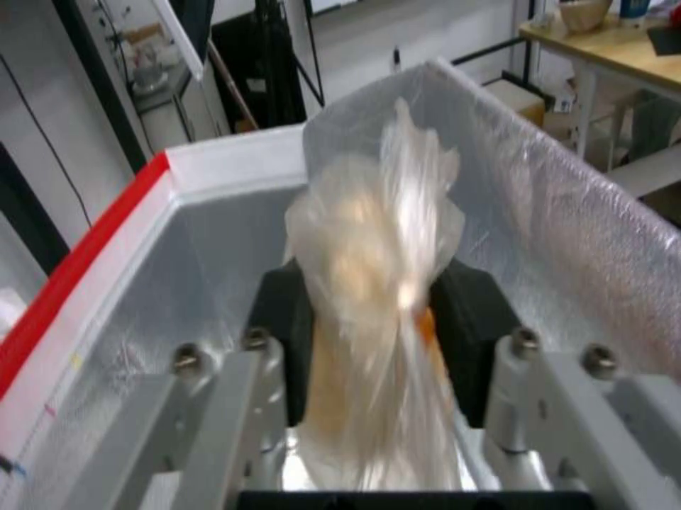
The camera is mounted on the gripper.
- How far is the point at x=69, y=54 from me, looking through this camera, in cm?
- ~90.9 cm
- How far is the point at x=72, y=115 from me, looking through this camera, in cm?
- ~86.4 cm
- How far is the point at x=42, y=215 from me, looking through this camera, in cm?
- ~67.2 cm
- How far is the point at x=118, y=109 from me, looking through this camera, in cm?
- ~102.6 cm
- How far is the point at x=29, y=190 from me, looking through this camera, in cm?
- ~65.5 cm
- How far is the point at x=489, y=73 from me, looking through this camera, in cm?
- ~269.6 cm
